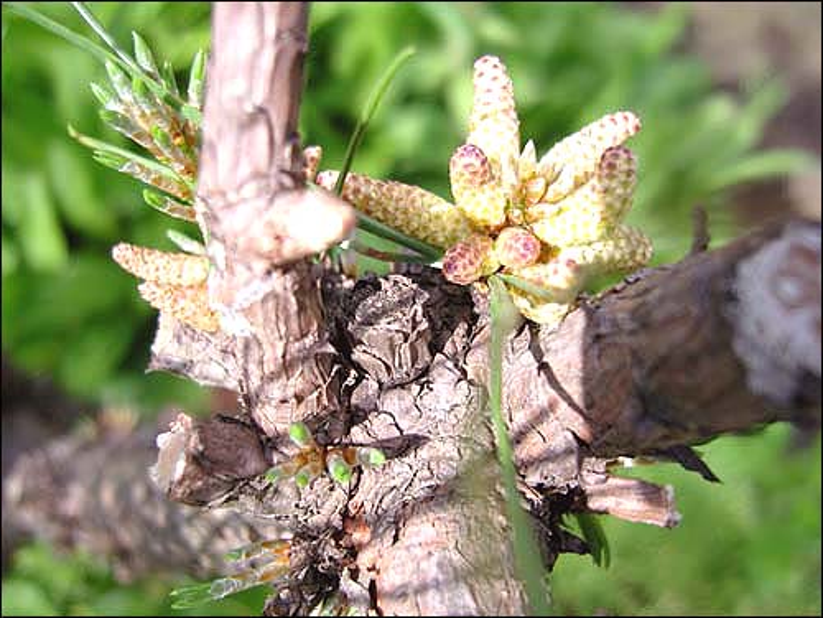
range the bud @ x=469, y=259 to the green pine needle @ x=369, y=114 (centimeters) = 3.1
